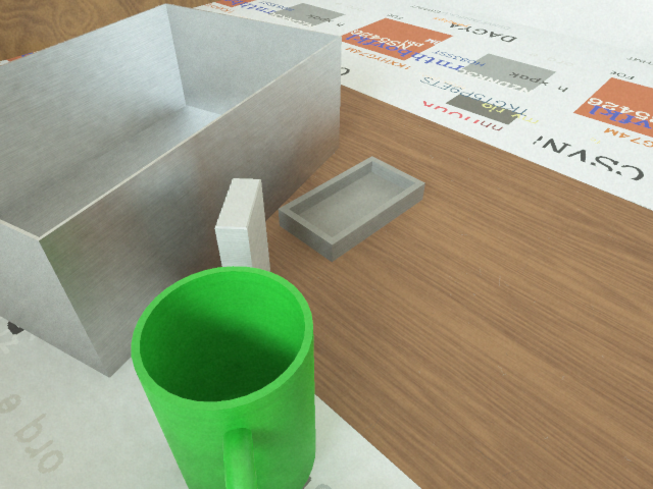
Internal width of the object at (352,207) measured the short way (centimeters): 5
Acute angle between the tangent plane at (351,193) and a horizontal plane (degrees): 0
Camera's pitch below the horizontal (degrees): 42
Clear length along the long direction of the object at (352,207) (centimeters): 10
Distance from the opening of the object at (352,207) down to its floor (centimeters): 1
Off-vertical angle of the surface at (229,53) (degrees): 0
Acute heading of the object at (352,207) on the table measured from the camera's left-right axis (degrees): 45
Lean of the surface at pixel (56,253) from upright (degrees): 0
